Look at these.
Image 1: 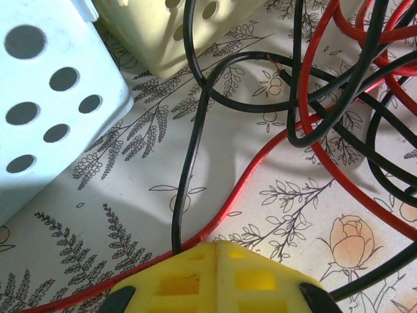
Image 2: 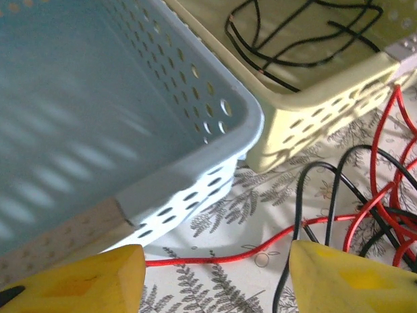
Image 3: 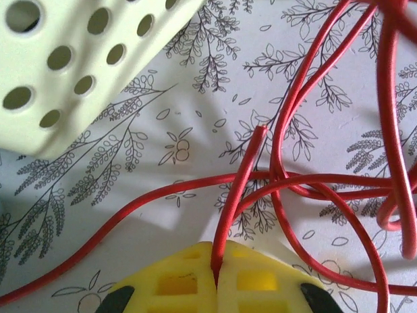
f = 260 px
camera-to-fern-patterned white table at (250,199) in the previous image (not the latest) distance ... 17.3 cm
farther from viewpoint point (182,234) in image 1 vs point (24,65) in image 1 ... Point (182,234) in image 1
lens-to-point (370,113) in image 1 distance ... 10.9 cm
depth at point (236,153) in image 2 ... 9.5 cm
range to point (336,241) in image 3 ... 9.8 cm
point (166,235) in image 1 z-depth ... 10.0 cm
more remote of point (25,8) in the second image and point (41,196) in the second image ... Point (25,8) in the second image
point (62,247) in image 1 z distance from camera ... 10.1 cm
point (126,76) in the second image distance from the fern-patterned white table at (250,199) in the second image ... 15.1 cm
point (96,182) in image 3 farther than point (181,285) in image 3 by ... 2.9 cm
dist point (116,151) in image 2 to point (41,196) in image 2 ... 5.7 cm
